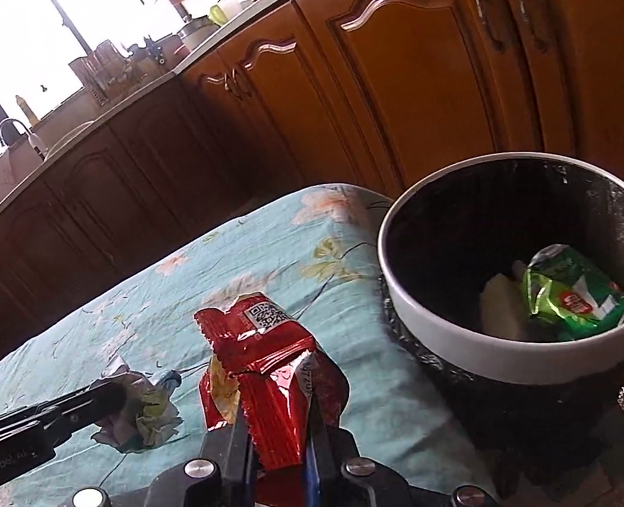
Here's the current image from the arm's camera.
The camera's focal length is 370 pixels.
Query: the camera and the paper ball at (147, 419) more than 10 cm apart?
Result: Yes.
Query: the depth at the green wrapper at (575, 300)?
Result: Depth: 19.6 cm.
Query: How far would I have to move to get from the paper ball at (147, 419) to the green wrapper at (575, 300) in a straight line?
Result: I'd say 28.6 cm.
